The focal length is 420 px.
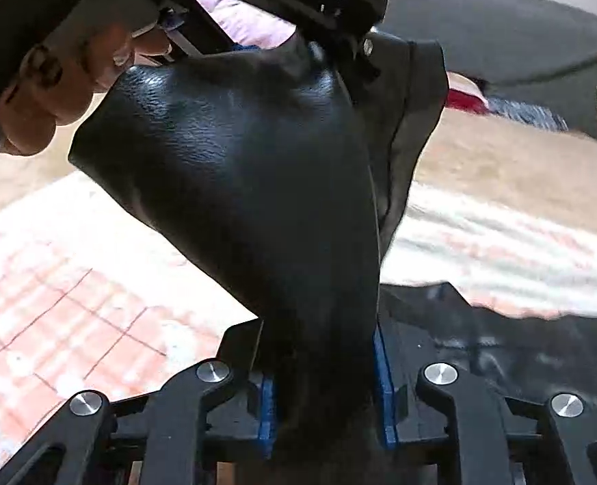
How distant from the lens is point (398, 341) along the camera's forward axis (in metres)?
0.090

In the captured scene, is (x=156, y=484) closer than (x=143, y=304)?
Yes

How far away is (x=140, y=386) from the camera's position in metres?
0.266

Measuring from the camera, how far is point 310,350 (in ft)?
0.289

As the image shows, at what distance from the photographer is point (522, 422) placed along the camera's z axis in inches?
2.48

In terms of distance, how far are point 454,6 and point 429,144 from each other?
1.230 meters

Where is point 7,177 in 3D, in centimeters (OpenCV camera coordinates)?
(-44.2, -8.1, 51.6)

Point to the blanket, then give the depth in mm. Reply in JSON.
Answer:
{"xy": [22, 286], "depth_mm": 324}

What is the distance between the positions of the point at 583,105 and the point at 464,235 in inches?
63.94

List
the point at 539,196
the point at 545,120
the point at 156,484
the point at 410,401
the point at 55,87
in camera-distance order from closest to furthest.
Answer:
the point at 156,484 → the point at 410,401 → the point at 55,87 → the point at 539,196 → the point at 545,120

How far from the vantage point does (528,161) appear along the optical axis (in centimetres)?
94.2

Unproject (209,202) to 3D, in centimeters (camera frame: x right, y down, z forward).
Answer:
(-1.6, -0.7, 7.4)

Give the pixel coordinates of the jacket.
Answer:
[276, 184]

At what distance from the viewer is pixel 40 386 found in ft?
0.787

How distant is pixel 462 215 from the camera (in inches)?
21.93

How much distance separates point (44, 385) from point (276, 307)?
0.252 meters

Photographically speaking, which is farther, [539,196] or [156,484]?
[539,196]

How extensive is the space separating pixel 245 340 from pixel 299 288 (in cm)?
1.9

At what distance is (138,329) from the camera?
315mm
